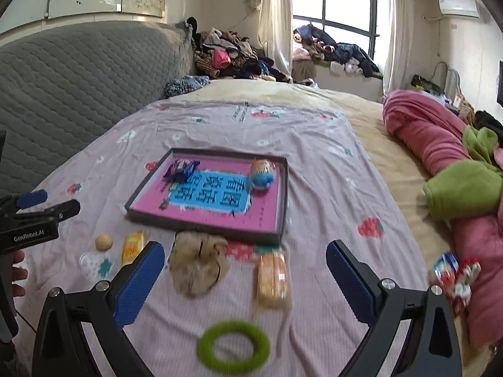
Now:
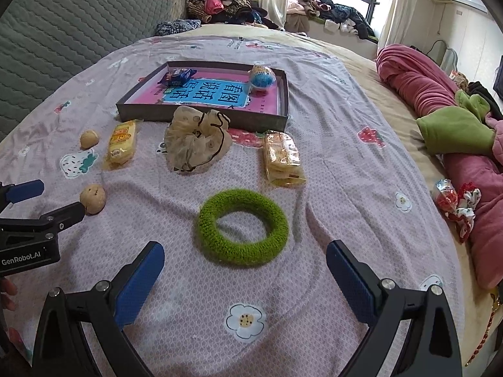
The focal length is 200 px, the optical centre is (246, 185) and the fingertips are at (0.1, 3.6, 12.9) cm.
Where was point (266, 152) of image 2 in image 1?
[259, 276]
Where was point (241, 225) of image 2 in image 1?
[233, 345]
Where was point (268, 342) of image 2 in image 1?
out of view
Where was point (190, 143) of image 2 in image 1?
[191, 274]
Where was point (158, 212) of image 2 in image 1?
[169, 329]
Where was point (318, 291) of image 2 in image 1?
out of view
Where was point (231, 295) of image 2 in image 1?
out of view
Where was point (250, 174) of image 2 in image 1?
[244, 298]
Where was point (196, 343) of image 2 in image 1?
out of view
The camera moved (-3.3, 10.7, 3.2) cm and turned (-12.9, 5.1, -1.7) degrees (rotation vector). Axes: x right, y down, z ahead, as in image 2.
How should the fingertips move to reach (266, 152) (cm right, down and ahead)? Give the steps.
Same point in image 1: (259, 276)
Lens distortion: too large to triangulate
Depth ≈ 22.9 cm
Right of the camera = (x - centre x) * depth / focal length = (266 - 246) * 22.9 / 200 = 2.3 cm
Down from the camera = (y - centre y) * depth / focal length = (152 - 185) * 22.9 / 200 = -3.8 cm
From the fingertips = (right, down, depth) - fingertips = (2.3, -3.8, 22.9) - (0.1, 3.6, 12.9) = (2.2, -7.4, 10.0) cm
If I closed now, would that point be between the fingertips? no
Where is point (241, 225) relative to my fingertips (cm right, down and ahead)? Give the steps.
Same point in image 1: (233, 345)
Lens distortion: too large to triangulate
Depth ≈ 18.2 cm
Right of the camera = (x - centre x) * depth / focal length = (241 - 246) * 18.2 / 200 = -0.5 cm
Down from the camera = (y - centre y) * depth / focal length = (225 - 185) * 18.2 / 200 = 3.6 cm
From the fingertips = (right, down, depth) - fingertips = (-0.5, 3.6, 18.2) - (0.1, 3.6, 12.9) = (-0.6, 0.0, 5.3) cm
If I closed now, would that point be between the fingertips? no
